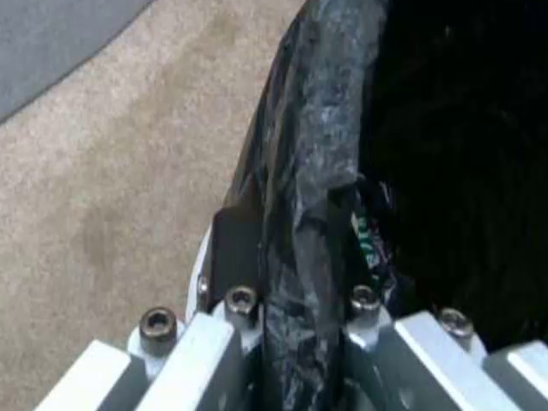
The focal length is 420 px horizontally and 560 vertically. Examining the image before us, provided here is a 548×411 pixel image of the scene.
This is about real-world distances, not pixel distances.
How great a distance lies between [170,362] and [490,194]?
218mm

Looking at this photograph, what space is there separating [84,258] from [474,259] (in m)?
0.347

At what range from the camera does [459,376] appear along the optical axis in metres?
0.079

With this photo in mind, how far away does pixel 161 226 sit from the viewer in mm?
446

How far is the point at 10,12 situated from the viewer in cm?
39.6

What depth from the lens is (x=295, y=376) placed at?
90 mm

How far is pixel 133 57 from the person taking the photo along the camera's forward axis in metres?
0.542

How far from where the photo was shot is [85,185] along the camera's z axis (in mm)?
445

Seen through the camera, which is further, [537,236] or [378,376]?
[537,236]

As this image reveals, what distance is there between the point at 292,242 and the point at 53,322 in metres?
0.359

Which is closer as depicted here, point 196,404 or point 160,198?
point 196,404

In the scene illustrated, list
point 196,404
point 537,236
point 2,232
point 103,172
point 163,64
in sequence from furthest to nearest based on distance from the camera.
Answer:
point 163,64 → point 103,172 → point 2,232 → point 537,236 → point 196,404

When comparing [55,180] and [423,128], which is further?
[55,180]

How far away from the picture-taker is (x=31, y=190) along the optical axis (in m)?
0.428

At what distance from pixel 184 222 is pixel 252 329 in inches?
14.43

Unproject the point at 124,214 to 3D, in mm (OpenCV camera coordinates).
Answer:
(-162, 8, 441)

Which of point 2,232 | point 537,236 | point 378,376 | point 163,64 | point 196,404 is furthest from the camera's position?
point 163,64

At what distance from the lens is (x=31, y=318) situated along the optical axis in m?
0.372

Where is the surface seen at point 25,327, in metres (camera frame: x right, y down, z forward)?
(-0.232, 0.085, 0.368)

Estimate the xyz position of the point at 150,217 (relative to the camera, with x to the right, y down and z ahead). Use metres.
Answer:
(-0.135, 0.010, 0.448)

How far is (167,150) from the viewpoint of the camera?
491 millimetres

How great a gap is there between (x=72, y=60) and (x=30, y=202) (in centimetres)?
15.1

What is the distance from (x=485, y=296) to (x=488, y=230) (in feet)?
0.092
